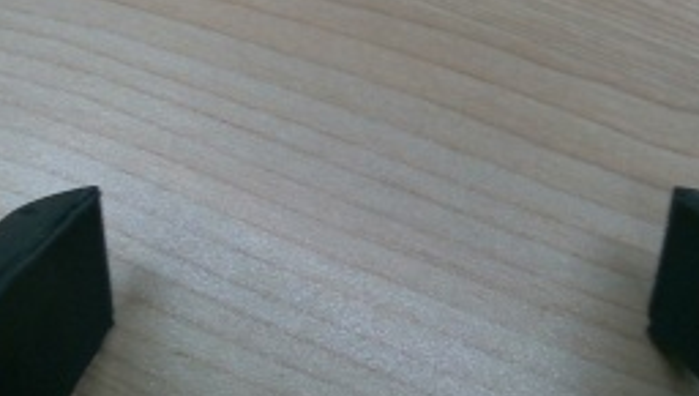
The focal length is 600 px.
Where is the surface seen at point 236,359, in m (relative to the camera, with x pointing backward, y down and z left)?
(-0.097, 0.026, 0.018)

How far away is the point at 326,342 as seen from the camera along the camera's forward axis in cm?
9.8

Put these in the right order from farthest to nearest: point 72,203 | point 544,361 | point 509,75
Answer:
1. point 509,75
2. point 544,361
3. point 72,203

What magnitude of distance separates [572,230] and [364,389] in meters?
0.046

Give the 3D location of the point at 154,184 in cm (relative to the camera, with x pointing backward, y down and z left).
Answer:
(-10.8, -0.3, 3.6)

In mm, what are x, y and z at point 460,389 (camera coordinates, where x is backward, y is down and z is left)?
(-96, 30, -17)

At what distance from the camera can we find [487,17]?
4.98 inches

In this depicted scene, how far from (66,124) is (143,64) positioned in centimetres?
1.9

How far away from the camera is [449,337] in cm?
9.9

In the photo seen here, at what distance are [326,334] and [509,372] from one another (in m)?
0.030

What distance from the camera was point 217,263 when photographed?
0.103 meters

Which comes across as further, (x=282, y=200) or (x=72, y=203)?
(x=282, y=200)

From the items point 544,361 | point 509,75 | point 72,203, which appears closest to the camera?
point 72,203

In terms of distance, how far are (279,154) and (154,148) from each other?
0.079 feet

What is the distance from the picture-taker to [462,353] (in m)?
0.098

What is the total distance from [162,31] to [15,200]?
0.045 metres

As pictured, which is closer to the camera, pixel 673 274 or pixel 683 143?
pixel 673 274

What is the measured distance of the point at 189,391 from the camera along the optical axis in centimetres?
9.4

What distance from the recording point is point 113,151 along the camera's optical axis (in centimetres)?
11.1

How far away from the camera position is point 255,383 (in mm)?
95

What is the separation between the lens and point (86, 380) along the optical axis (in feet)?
0.308

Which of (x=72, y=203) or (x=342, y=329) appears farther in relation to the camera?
(x=342, y=329)

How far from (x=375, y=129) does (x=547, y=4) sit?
5.0cm
